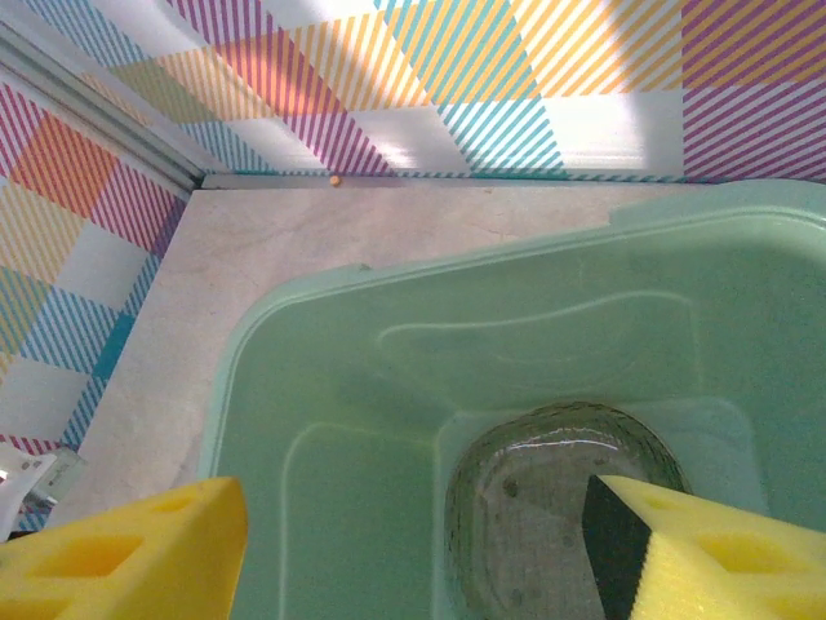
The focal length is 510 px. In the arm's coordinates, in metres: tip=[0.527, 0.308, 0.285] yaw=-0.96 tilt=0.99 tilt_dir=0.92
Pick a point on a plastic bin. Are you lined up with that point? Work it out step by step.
Plastic bin: at (678, 315)
Where the gripper would land if it went straight down: (598, 545)
Offset right in the image ≈ 0.062 m
Offset up in the image ≈ 0.081 m
Image right, in the arm's axes = (cos(yaw), sin(yaw)) = (cos(-0.96), sin(-0.96)) = (0.574, -0.819)
Image up, in the arm's axes = (-sin(yaw), cos(yaw)) = (0.819, 0.574)
Move = offset right × image right + offset up × image up = 0.062 × (0.574, -0.819) + 0.081 × (0.819, 0.574) = (0.102, -0.004) m
Target = tip + move = (0.527, 0.308) + (0.102, -0.004) = (0.629, 0.304) m
Length of the move = √(0.102² + (-0.004)²) = 0.102 m
Lined up (within 0.02 m)? 0.102 ≥ 0.02, so no
